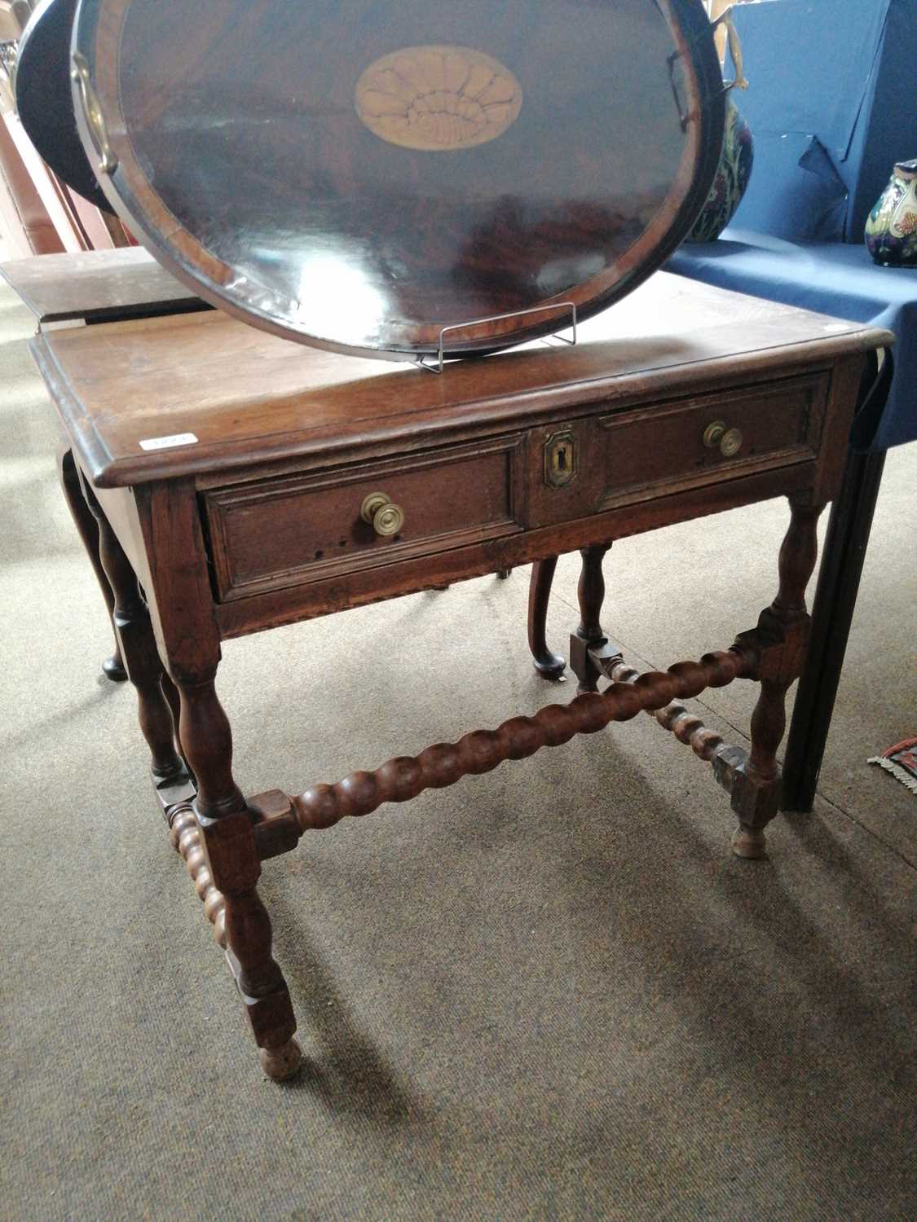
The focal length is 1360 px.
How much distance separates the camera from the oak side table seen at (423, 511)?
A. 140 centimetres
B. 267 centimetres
A
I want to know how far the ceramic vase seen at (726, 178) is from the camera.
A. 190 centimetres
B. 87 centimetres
A
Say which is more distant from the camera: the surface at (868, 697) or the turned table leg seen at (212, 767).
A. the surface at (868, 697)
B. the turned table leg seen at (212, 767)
A
